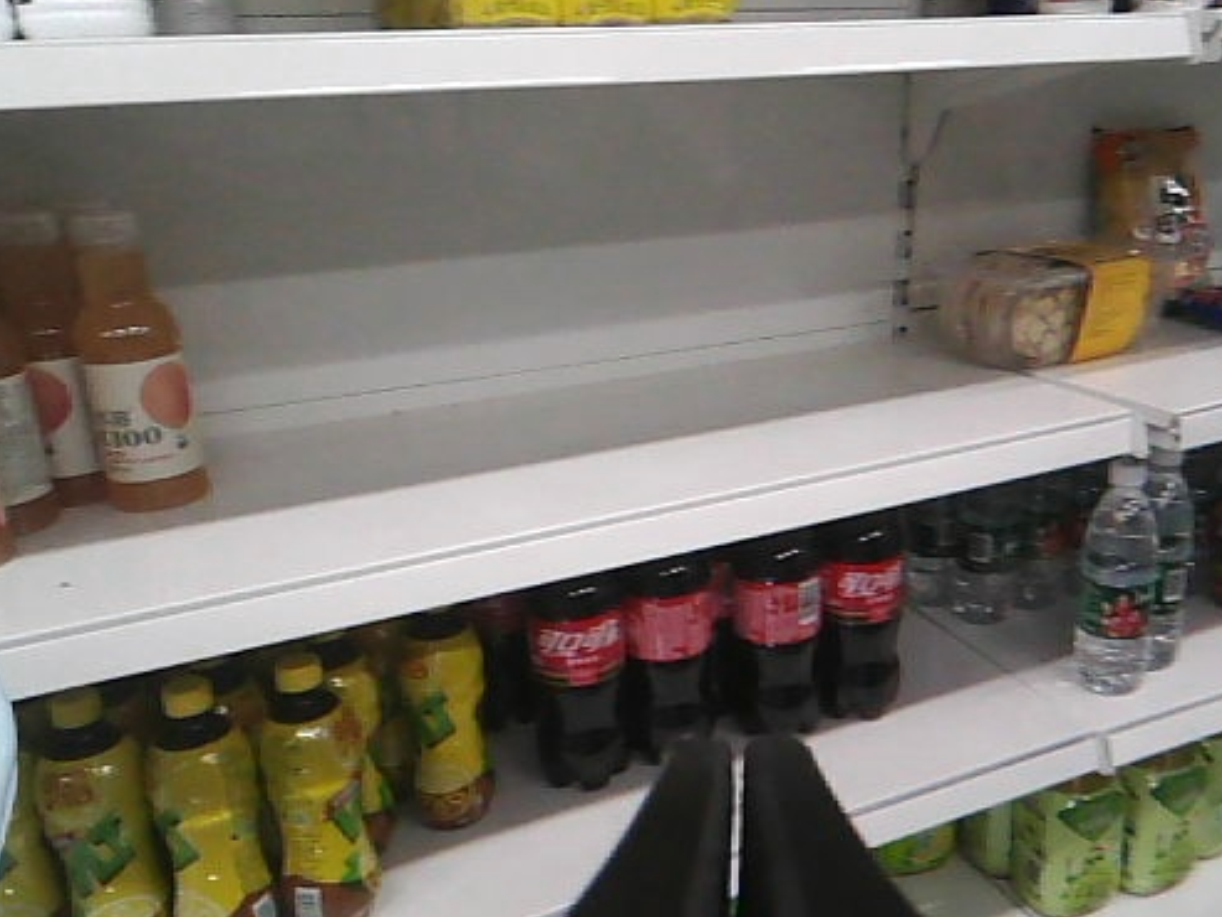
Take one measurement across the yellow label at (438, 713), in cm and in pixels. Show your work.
Actual span ≈ 5.1 cm
Endpoints: (411, 715), (478, 712)
Apparent span = √((478 - 411)² + (715 - 712)²) = 67 px
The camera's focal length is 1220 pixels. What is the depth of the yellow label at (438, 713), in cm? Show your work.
Depth = focal length × actual span / apparent span = 1220 × 5.1 / 67 = 92.9 cm
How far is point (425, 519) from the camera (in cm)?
81.0
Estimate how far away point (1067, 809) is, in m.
1.186
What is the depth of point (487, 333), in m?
1.070
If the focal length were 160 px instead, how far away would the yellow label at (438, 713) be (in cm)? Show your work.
Depth = focal length × actual span / apparent span = 160 × 5.1 / 67 = 12.2 cm
